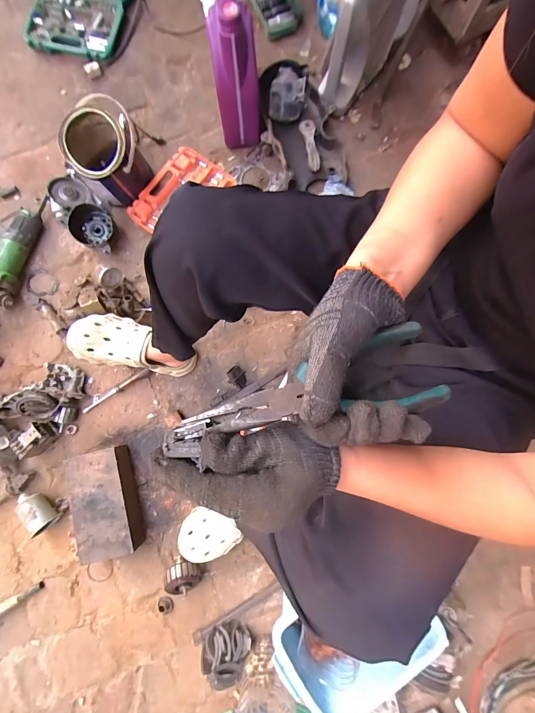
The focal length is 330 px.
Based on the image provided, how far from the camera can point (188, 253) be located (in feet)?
1.072

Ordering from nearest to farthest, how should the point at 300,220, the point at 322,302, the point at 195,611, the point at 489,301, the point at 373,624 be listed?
the point at 322,302 → the point at 373,624 → the point at 489,301 → the point at 300,220 → the point at 195,611

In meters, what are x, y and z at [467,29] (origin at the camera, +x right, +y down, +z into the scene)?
(0.494, -0.811, 0.808)

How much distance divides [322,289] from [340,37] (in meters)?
0.694

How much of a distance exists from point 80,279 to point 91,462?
0.404 metres

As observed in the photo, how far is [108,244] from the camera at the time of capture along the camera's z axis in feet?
2.615

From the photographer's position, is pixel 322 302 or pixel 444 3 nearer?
pixel 322 302

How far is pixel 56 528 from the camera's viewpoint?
2.393ft

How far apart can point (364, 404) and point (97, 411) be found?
731mm

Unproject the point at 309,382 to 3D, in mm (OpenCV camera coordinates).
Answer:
(28, 17, 216)

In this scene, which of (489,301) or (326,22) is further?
(326,22)

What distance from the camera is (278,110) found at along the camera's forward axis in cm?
81.7

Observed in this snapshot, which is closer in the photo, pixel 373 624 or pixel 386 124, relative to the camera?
pixel 373 624

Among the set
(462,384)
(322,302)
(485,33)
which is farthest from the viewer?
(485,33)

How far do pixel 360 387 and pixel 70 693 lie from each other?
94.0 cm

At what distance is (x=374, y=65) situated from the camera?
849mm

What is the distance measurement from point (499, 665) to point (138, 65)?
1.669 metres

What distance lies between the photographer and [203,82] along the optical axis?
2.876 feet

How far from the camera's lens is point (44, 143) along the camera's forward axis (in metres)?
0.844

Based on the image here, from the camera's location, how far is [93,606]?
713 millimetres

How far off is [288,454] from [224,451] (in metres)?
0.045

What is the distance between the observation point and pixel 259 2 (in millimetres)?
846

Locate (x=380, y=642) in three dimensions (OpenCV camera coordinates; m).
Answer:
(0.098, 0.248, 0.283)
